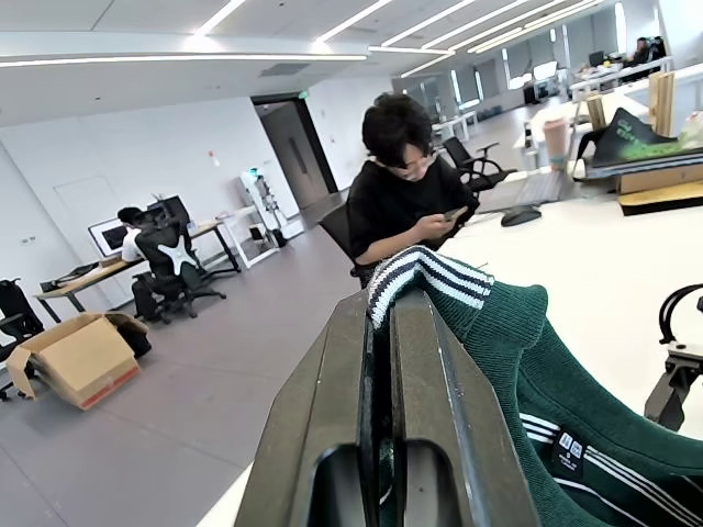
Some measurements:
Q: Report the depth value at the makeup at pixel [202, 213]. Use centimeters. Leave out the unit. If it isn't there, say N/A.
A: N/A
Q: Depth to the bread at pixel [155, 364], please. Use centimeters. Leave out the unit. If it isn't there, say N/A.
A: N/A
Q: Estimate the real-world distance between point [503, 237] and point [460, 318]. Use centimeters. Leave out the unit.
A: 87.3
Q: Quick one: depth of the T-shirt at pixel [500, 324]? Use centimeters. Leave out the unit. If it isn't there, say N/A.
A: 9.7
